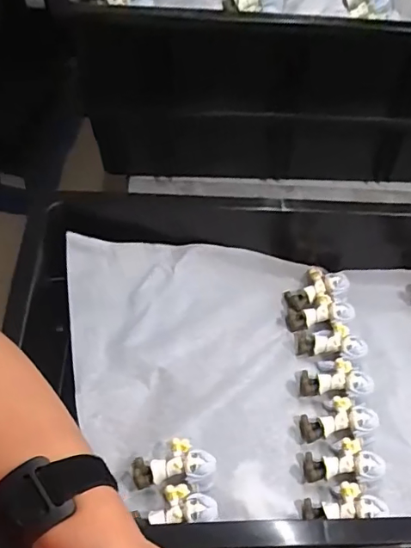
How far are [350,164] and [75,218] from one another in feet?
1.178

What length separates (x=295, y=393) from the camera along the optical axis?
42.3 centimetres

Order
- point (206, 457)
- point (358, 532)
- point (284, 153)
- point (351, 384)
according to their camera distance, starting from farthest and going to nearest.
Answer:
1. point (284, 153)
2. point (351, 384)
3. point (206, 457)
4. point (358, 532)

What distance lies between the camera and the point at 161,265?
1.549ft

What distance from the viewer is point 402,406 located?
41.1 centimetres

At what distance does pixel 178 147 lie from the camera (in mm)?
641

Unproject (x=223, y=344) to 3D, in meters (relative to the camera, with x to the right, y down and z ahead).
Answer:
(0.016, 0.063, 0.422)

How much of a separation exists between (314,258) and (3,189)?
7.673 ft

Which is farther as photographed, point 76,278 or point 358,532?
point 76,278

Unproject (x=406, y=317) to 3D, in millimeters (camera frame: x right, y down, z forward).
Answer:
(203, 46, 486)

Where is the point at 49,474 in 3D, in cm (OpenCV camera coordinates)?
(-7.5, 9.6, 22.5)

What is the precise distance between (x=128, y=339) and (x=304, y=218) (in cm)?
21.9

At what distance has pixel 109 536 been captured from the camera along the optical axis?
20.3 cm

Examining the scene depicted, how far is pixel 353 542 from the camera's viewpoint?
0.845ft

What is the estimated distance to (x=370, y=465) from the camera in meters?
0.350

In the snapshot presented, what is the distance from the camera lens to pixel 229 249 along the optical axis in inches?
19.67

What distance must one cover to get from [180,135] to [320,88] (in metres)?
0.163

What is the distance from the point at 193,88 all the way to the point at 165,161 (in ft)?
0.369

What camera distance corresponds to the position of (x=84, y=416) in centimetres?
34.1

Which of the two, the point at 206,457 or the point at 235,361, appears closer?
the point at 206,457

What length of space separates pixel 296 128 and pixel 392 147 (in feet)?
0.374

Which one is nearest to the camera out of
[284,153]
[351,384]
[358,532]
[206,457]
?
[358,532]

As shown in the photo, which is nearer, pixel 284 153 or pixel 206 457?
pixel 206 457
